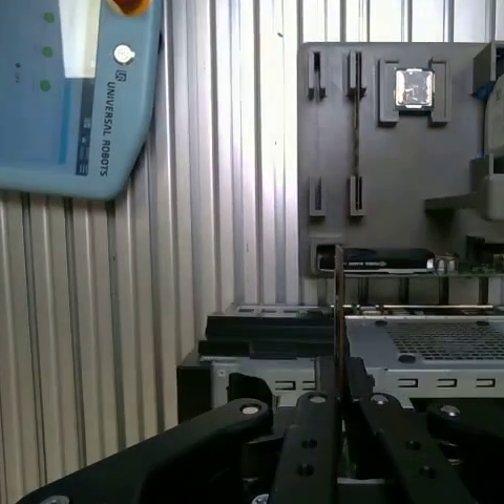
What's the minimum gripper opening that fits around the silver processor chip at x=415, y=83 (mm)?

34 mm, roughly.

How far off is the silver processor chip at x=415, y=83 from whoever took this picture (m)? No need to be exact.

About 0.37 m.

